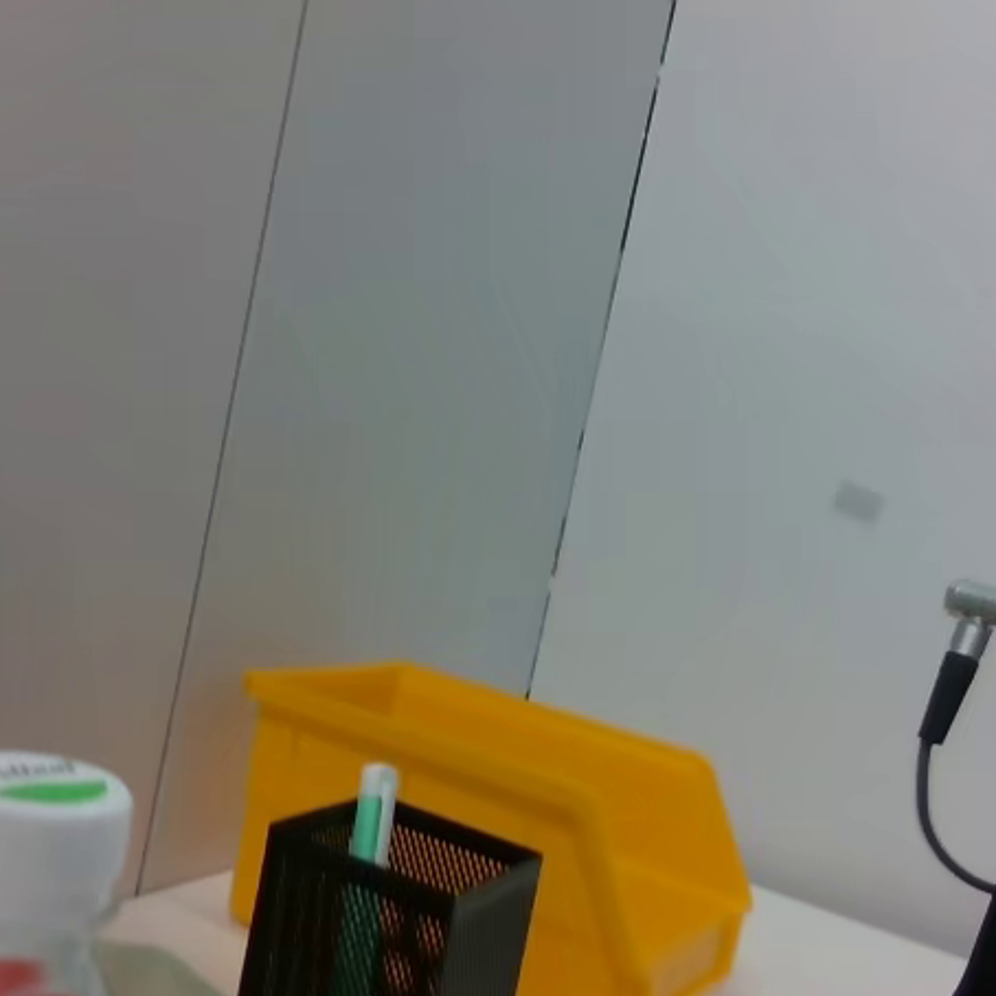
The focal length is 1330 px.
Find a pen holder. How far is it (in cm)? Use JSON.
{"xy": [380, 944], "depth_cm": 42.4}
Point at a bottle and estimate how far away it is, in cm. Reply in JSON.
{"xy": [7, 922], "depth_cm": 20.2}
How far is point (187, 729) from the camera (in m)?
0.663
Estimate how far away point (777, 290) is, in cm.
94.0
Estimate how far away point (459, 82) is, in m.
0.754
